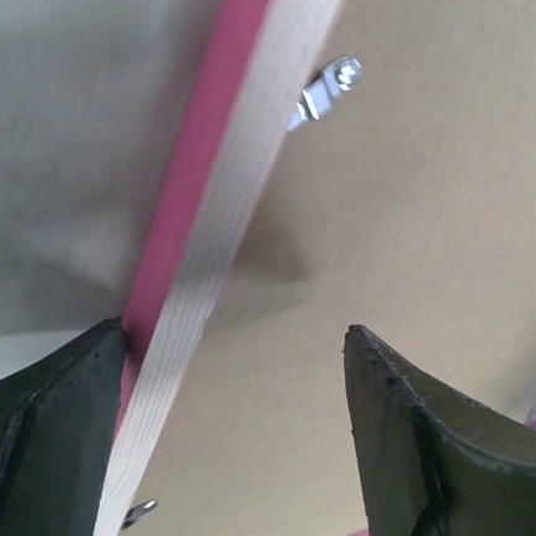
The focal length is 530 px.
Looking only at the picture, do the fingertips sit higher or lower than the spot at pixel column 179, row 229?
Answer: lower
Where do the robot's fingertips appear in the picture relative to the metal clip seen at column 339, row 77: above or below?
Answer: below
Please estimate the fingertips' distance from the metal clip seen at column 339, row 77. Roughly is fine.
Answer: 7 centimeters
